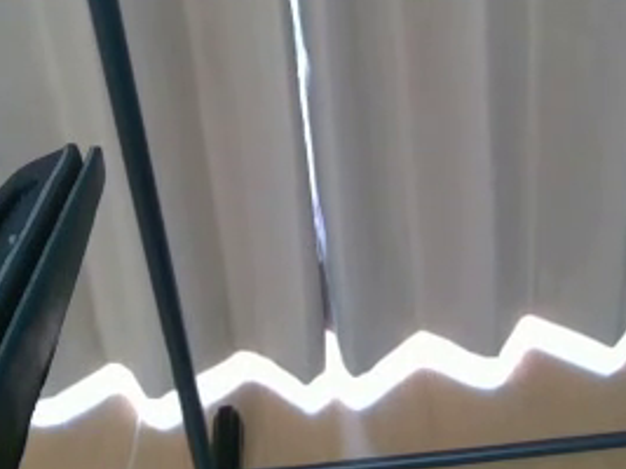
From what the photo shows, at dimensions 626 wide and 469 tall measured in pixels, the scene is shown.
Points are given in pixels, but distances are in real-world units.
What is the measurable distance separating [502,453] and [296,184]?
0.417m

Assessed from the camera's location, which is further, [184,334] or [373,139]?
[373,139]

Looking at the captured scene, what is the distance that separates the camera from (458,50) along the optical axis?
0.848 meters

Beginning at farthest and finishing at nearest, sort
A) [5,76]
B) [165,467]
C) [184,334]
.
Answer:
[165,467] → [5,76] → [184,334]

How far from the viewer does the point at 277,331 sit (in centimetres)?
107.9

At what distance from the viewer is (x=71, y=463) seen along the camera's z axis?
103.2 centimetres

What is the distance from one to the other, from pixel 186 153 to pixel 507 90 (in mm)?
387

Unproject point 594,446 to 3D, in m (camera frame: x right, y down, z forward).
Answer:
(0.342, 0.259, 0.953)

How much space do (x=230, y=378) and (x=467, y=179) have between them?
0.441 meters

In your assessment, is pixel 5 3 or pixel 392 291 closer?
pixel 5 3

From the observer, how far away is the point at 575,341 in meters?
1.084

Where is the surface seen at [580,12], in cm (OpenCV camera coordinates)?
(29.2, -24.5, 83.6)

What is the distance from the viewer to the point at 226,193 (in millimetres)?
978

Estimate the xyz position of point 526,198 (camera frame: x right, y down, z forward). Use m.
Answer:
(0.267, -0.047, 0.974)

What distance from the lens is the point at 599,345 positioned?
1.077m

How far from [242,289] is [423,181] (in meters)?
0.289

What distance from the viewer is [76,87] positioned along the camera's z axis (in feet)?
2.843

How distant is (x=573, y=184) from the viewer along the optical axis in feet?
3.137

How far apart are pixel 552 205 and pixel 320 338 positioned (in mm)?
356

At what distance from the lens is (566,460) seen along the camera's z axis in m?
0.950

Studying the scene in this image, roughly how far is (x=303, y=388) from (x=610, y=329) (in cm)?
43.1

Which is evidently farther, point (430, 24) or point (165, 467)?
point (165, 467)

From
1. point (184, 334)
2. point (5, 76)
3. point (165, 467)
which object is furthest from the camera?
point (165, 467)
